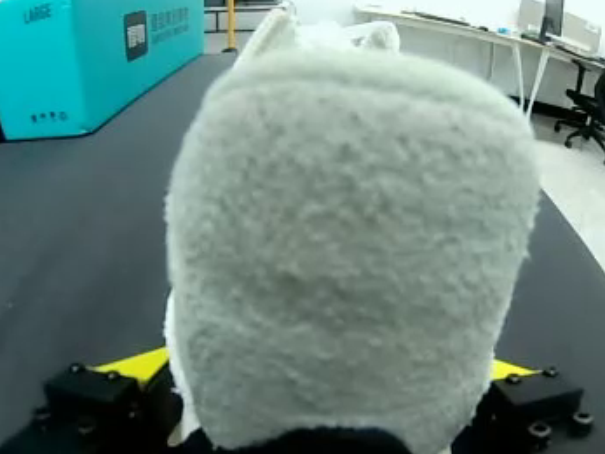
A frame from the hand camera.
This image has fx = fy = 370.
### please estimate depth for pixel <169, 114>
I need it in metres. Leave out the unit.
0.347

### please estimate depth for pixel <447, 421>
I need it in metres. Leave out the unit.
0.062

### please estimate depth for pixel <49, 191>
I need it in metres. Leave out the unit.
0.229

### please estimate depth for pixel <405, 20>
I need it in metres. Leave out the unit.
2.210

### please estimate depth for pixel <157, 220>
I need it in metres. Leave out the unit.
0.205

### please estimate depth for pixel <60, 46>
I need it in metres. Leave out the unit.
0.249

